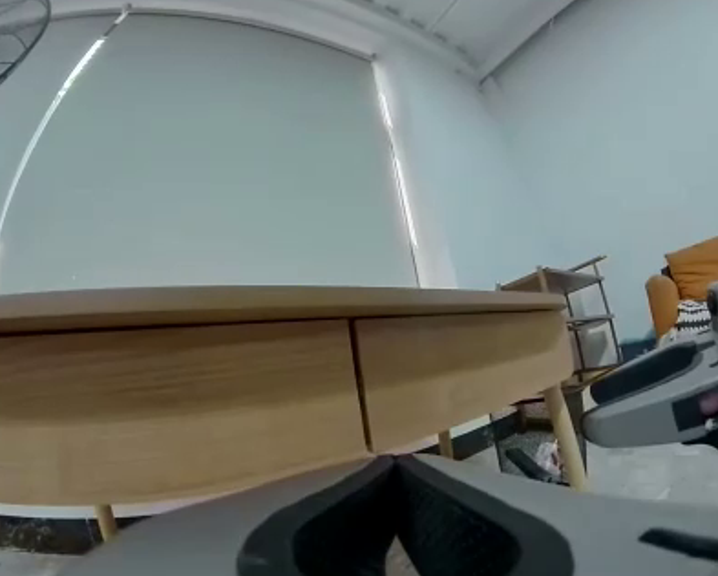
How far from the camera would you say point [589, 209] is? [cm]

138.0cm

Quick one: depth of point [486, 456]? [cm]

81.0cm

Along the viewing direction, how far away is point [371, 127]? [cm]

152.2cm

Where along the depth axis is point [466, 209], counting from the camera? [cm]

131.7cm

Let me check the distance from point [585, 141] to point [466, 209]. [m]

1.093m

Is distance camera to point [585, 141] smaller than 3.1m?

yep

